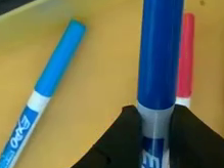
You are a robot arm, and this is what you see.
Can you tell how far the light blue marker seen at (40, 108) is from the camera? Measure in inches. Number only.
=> 8
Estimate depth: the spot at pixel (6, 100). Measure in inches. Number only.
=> 8
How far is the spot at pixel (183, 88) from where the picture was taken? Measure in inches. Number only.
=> 7
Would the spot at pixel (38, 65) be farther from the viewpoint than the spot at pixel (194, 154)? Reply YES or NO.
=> YES.
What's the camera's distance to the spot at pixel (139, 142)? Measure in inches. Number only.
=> 3
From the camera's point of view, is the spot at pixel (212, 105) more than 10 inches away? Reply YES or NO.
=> NO.
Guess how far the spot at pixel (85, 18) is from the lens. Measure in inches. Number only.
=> 8
